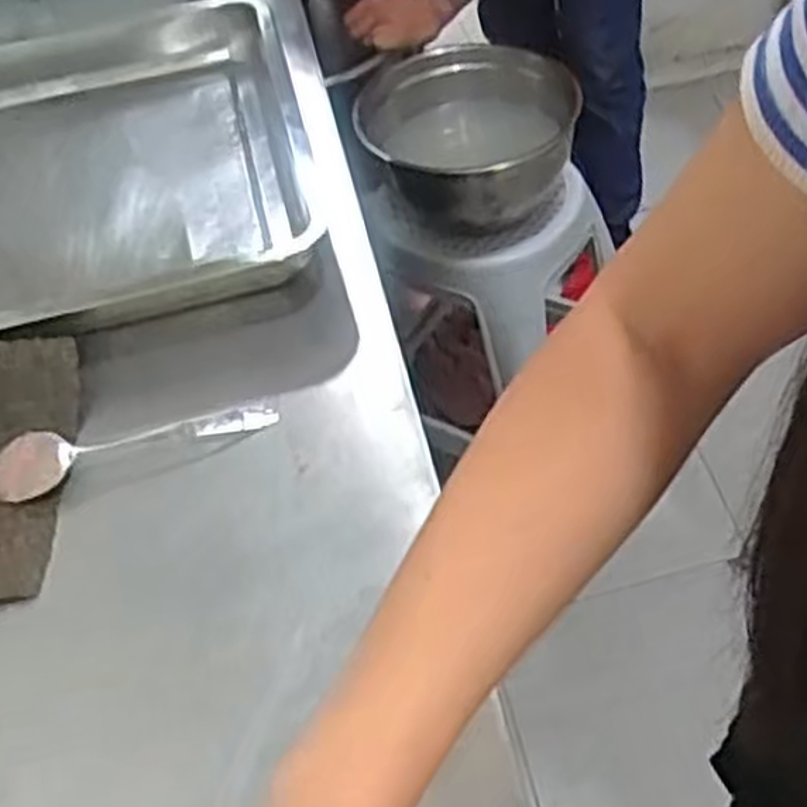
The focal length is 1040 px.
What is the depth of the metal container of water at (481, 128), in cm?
133.3
